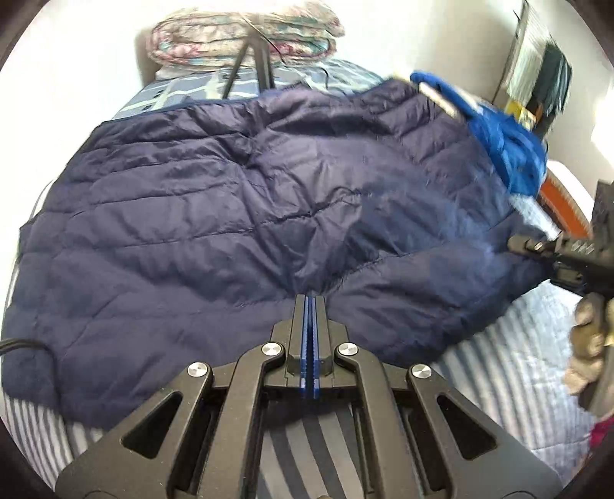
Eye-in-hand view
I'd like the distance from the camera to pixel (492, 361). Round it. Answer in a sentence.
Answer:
Pixel (492, 361) has a depth from the camera of 0.13 meters.
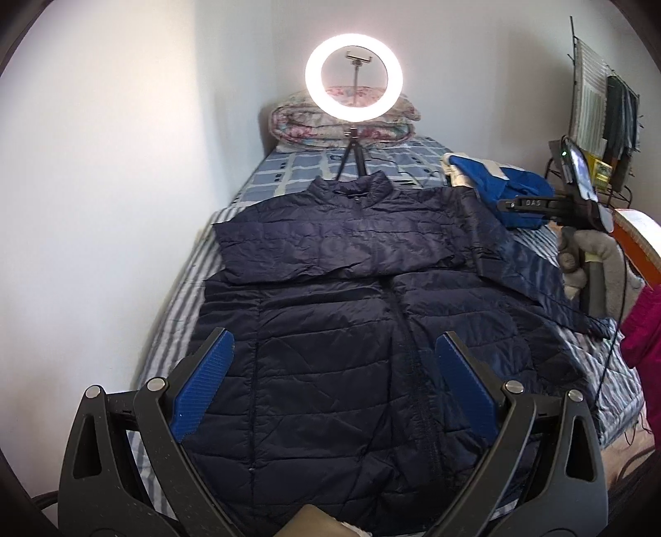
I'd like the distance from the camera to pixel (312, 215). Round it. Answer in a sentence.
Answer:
Pixel (312, 215) has a depth from the camera of 0.60 meters.
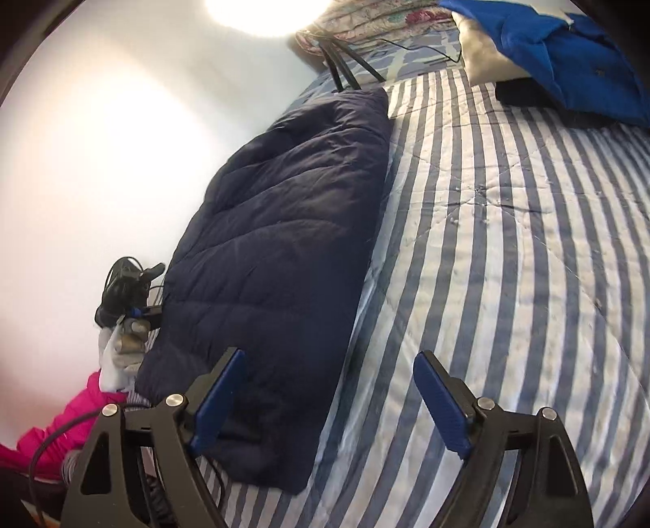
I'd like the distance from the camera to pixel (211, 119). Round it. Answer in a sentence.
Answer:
Pixel (211, 119) has a depth from the camera of 0.57 meters.
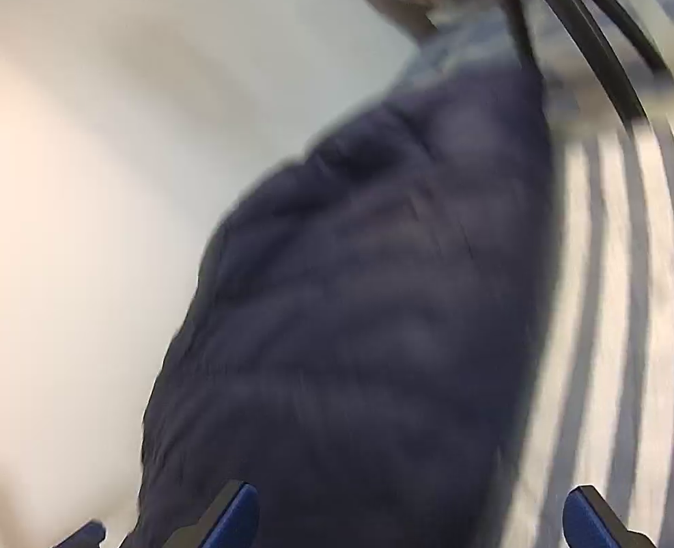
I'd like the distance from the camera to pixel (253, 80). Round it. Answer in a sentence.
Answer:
Pixel (253, 80) has a depth from the camera of 0.52 meters.
